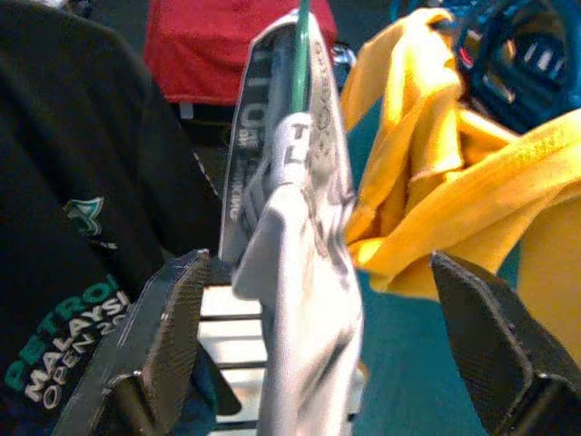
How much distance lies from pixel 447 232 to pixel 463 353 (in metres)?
0.104

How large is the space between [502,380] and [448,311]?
0.097 feet

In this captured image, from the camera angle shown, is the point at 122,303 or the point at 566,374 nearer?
the point at 566,374

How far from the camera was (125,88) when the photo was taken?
0.999ft

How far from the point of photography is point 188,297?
9.0 centimetres

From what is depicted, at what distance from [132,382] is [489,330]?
75 mm

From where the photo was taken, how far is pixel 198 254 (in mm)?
103

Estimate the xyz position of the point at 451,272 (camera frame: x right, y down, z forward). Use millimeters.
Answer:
(44, 16, 100)

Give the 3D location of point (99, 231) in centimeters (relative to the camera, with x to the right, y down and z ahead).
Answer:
(-17.6, 1.6, 33.6)

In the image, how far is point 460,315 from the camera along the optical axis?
0.314 feet

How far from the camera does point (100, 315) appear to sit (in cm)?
36.4

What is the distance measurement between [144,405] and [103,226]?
30.4 cm

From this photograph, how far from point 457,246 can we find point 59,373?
386 mm

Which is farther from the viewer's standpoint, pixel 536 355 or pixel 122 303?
pixel 122 303

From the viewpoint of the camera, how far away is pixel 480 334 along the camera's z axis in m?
0.085

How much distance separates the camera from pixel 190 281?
0.092 metres

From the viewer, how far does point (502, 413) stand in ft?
0.246

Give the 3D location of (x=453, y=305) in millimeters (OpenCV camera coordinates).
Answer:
(45, 25, 100)

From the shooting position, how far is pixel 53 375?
0.359 metres
